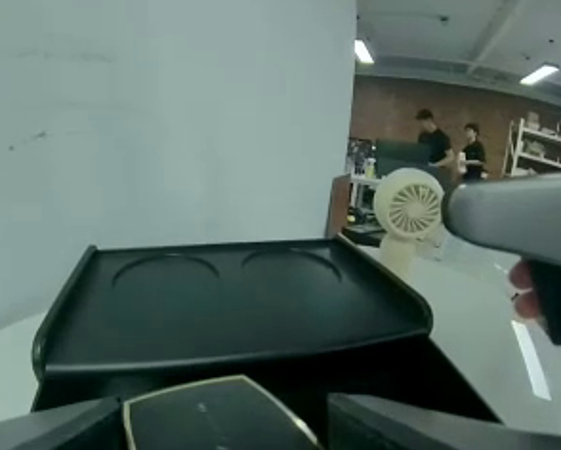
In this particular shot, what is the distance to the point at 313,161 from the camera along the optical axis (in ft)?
3.530

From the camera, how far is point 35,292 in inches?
9.30

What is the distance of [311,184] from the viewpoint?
3.612 ft

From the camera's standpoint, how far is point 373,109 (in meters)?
4.657

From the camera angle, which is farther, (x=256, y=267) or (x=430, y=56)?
(x=430, y=56)

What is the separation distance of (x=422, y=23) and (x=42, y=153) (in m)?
4.542

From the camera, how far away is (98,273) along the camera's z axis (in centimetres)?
19.7

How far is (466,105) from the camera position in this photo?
425.6 centimetres

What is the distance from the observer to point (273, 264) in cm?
25.4

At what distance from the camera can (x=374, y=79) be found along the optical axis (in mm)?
4600

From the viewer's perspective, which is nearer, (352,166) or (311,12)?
(311,12)

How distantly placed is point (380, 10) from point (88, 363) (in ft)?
14.236

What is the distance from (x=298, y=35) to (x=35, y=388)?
93.2cm

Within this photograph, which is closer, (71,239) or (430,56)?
(71,239)

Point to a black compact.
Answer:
[208, 449]

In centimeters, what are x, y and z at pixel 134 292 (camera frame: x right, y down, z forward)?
(-10.4, 4.8, 18.5)

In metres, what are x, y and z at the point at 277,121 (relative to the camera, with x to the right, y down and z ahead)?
(-0.002, -0.265, 0.725)

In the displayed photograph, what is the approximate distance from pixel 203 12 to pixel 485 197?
1.593 ft
